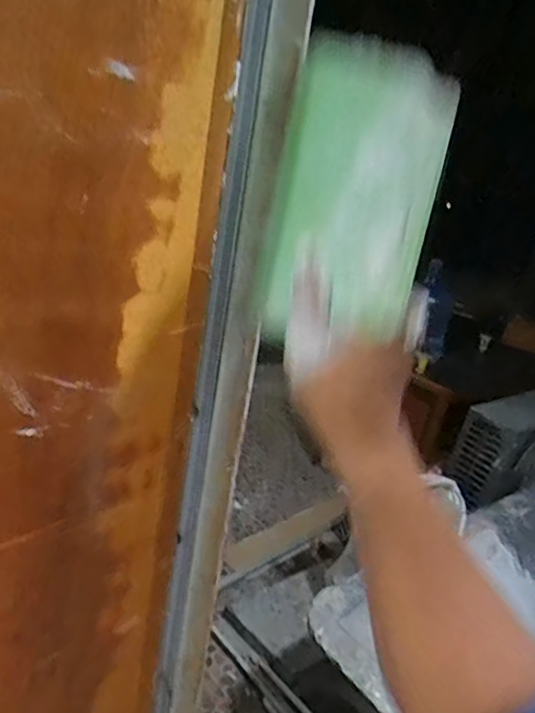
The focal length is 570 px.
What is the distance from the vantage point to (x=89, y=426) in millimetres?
283

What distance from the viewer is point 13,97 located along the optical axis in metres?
0.207

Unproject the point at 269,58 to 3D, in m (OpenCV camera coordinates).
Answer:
(0.001, -0.178, 0.340)

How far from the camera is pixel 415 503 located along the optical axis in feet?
1.104

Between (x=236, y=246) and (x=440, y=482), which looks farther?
(x=440, y=482)

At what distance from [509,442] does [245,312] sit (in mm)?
2133

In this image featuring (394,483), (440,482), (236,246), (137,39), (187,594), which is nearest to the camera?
(137,39)

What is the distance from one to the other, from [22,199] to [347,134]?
0.596 ft

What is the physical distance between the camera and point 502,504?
2.054 m

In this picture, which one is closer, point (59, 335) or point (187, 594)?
point (59, 335)

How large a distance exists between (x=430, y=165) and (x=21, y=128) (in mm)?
182

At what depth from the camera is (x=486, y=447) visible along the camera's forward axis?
234.1cm

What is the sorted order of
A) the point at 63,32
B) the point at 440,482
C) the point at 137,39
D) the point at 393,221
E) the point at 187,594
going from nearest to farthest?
the point at 63,32 < the point at 137,39 < the point at 393,221 < the point at 187,594 < the point at 440,482

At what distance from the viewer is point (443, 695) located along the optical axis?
32.8 cm

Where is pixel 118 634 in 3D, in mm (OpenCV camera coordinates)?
(-92, 172, 353)

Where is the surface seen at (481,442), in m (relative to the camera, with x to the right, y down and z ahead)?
(0.877, 0.355, 2.343)

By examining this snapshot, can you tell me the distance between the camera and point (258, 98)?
0.347 meters

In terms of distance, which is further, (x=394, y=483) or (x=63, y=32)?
(x=394, y=483)

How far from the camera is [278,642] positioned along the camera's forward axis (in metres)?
1.833

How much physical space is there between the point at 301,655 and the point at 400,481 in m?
1.718

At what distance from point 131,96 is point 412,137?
5.35 inches

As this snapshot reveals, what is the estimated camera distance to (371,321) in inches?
12.26

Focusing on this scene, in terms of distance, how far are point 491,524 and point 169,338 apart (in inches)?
75.14
